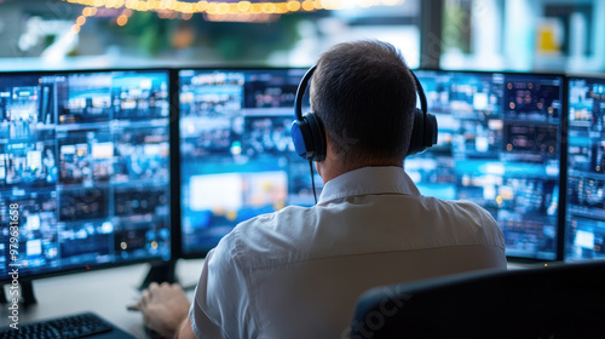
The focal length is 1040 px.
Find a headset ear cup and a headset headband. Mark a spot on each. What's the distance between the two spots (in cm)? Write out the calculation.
Headset ear cup: at (317, 136), depth ≈ 147.2 cm
Headset headband: at (303, 92), depth ≈ 157.1 cm
Difference in the image plane ≈ 7.2 cm
Depth difference = 157.1 − 147.2 = 9.9 cm
Total distance = √(difference in the image plane² + depth difference²) = √(7.2² + 9.9²) = 12.2 cm
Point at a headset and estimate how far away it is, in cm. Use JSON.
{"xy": [316, 132], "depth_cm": 147.1}
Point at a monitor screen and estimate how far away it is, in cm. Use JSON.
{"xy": [237, 151], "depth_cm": 193.7}
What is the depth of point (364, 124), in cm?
141.0
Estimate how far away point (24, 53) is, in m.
2.22
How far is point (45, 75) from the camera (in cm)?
173.9
